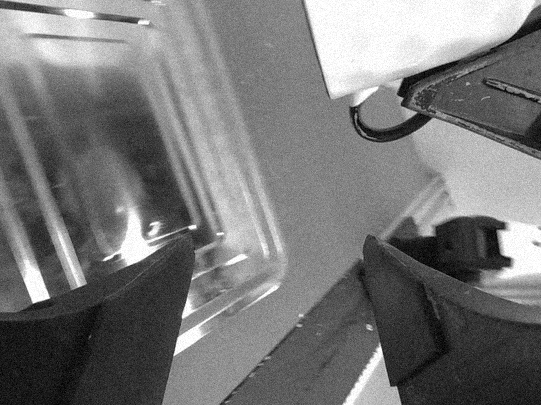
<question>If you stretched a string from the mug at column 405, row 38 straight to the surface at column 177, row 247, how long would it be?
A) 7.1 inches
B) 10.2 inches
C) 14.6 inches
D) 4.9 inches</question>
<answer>D) 4.9 inches</answer>
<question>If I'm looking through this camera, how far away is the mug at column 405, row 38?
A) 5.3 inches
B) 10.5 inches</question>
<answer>A) 5.3 inches</answer>
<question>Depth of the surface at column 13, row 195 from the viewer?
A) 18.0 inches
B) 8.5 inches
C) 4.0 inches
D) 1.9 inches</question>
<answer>B) 8.5 inches</answer>
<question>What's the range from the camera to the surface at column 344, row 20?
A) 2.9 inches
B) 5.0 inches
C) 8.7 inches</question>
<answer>B) 5.0 inches</answer>
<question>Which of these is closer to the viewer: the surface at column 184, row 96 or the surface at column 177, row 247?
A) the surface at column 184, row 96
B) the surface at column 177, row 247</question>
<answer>B) the surface at column 177, row 247</answer>
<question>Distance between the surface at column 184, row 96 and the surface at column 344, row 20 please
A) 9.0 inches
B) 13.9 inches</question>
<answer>A) 9.0 inches</answer>
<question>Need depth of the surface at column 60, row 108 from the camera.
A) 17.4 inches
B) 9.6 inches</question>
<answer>B) 9.6 inches</answer>
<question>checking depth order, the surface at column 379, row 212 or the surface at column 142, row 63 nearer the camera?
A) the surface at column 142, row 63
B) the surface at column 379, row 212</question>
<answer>A) the surface at column 142, row 63</answer>
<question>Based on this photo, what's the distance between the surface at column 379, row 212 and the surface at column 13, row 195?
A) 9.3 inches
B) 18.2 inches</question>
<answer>B) 18.2 inches</answer>
